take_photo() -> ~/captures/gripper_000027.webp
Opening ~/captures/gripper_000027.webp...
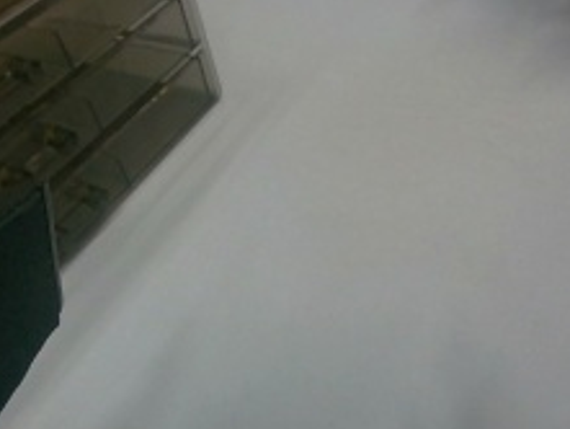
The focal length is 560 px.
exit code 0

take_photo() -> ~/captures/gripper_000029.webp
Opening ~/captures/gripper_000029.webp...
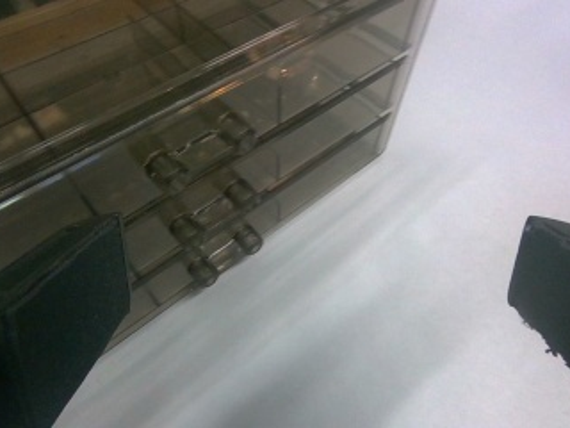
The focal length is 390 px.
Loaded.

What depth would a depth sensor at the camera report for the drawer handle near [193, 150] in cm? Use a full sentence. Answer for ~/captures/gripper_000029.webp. In camera coordinates, the drawer handle near [193, 150] has a depth of 12.2 cm.
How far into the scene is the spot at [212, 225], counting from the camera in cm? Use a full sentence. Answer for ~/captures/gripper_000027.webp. The range from the camera to the spot at [212, 225] is 26.0 cm.
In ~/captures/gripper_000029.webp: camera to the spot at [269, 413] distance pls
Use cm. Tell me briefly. The camera depth at the spot at [269, 413] is 16.0 cm.
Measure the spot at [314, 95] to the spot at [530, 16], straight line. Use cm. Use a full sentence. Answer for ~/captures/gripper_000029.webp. A string stretched from the spot at [314, 95] to the spot at [530, 16] would measure 27.9 cm.
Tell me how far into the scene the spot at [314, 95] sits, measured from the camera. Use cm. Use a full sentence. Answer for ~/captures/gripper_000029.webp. The range from the camera to the spot at [314, 95] is 14.9 cm.
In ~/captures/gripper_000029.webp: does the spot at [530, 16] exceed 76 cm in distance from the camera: No.
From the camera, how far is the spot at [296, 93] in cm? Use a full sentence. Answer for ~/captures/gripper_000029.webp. The distance between the camera and the spot at [296, 93] comes out to 14.1 cm.
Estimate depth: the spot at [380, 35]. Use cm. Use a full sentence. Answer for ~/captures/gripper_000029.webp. The distance between the camera and the spot at [380, 35] comes out to 15.2 cm.
